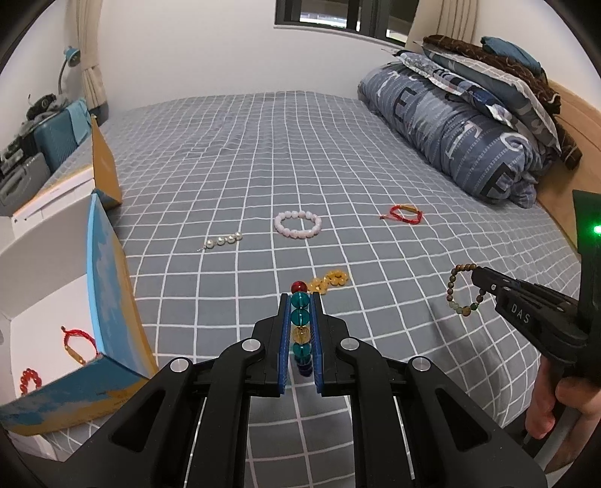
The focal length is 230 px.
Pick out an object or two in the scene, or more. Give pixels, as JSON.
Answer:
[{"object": "red cord bracelet", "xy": [75, 344]}, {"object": "red bead bracelet", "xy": [26, 377]}]

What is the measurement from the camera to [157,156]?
56.0cm

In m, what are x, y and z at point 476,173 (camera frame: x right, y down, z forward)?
(0.483, -0.198, 0.468)

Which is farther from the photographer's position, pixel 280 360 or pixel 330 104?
pixel 330 104

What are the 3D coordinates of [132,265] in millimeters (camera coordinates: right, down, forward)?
(-246, 28, 275)

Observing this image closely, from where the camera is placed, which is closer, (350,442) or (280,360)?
(280,360)

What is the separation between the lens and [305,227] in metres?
0.365

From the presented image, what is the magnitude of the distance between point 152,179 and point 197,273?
1.142 ft

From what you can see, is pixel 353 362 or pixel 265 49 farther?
pixel 265 49

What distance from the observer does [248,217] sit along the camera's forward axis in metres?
0.372

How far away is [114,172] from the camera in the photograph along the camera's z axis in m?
0.345

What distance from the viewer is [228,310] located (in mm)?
252

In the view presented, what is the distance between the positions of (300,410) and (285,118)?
2.967 feet

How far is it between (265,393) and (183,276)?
0.832 feet

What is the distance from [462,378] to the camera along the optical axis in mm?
190

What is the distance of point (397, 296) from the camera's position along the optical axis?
28.2cm

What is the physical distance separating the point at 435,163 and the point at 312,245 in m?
0.599

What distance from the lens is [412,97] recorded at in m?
0.639
